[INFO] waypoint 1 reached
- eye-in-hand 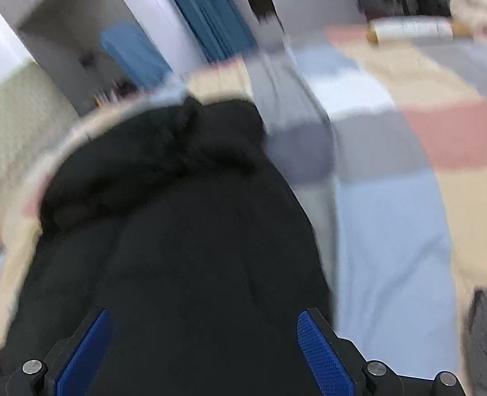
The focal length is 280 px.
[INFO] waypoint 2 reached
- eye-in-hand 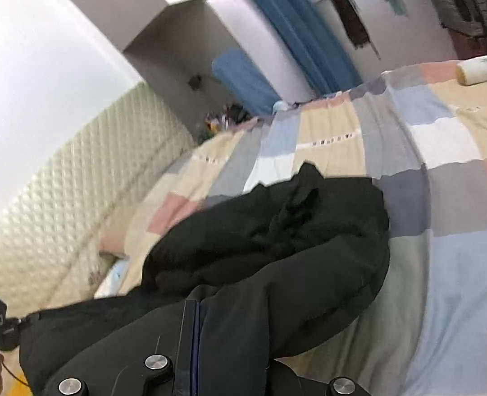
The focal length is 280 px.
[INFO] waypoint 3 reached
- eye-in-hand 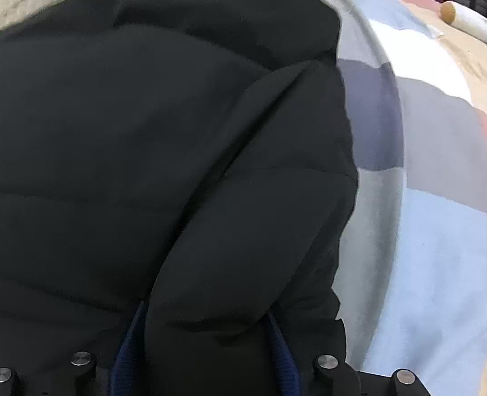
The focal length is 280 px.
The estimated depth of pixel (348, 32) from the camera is 33.4 cm.
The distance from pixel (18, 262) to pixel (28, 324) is 3.0 cm.
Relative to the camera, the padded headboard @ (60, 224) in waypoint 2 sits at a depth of 91.9 cm.
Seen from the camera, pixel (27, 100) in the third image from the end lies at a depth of 92.8 cm.
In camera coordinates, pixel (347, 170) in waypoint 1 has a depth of 36.5 cm.
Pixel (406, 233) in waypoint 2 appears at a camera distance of 39.4 cm.
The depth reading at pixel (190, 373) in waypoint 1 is 19.4 cm.
